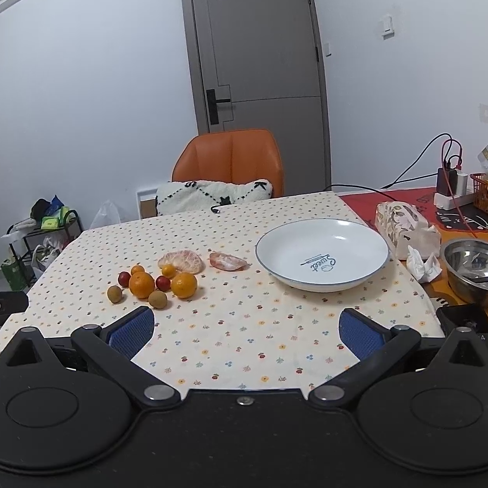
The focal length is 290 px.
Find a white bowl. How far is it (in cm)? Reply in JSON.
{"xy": [321, 251], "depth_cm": 47.9}
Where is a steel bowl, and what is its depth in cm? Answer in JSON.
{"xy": [483, 270], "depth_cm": 33.3}
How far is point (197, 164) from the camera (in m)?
1.180
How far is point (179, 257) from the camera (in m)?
0.499
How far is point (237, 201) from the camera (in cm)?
106.2
